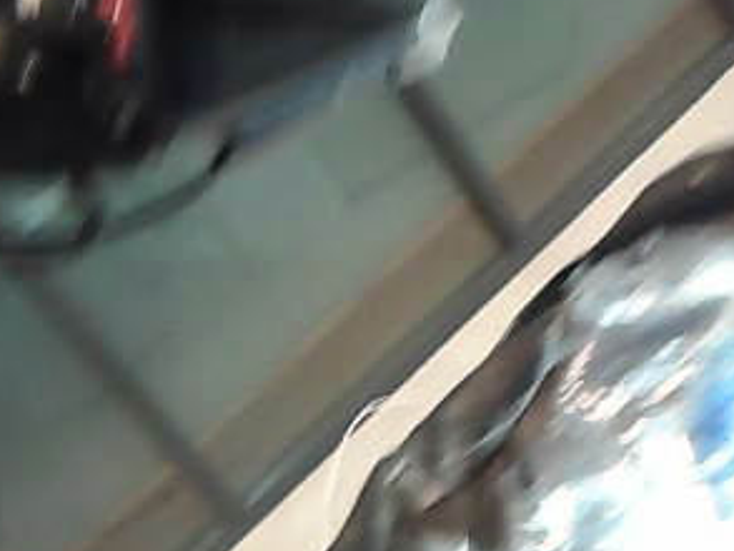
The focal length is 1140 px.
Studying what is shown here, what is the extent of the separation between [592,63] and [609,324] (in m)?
3.30

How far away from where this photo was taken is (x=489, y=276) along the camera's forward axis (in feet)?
10.72

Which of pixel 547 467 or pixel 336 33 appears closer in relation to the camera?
pixel 547 467

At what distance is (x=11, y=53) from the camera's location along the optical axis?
0.34 metres

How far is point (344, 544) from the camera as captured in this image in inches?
10.87

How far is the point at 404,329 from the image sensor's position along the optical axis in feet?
10.59

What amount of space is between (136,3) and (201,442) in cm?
277.1

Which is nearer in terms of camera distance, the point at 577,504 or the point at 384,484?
the point at 577,504

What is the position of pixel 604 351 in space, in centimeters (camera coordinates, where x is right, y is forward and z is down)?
(4.9, 23.4, 1.6)

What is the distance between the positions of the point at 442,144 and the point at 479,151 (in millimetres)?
122

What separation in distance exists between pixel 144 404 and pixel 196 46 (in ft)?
8.86

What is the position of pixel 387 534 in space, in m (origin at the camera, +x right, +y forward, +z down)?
(0.005, 0.266, 0.060)

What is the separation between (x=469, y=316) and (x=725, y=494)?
9.826 feet

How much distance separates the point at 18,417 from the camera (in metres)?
2.84

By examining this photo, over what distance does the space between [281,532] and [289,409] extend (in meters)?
0.38

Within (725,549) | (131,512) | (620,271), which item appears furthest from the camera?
(131,512)

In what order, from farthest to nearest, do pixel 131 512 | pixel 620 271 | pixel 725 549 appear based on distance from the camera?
pixel 131 512, pixel 620 271, pixel 725 549

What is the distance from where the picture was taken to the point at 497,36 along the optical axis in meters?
3.28

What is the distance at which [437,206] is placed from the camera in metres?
3.25

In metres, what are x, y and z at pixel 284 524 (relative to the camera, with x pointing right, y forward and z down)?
(-0.206, 2.863, 0.623)

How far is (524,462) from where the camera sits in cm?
23.9

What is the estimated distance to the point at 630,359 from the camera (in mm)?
235

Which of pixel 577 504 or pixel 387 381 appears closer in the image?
pixel 577 504
